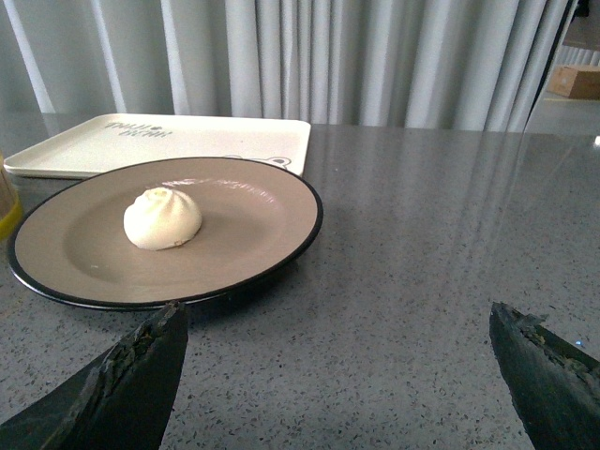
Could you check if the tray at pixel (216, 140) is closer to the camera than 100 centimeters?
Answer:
Yes.
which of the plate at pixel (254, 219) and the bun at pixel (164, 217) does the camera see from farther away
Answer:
The plate, I'd say.
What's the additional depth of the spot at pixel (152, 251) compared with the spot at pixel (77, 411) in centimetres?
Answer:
The gap is 22.4 centimeters.
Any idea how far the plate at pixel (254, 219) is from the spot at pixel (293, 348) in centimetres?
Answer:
~12.5 centimeters
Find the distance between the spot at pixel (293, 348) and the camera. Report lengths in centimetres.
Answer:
Maybe 23.4 centimeters.
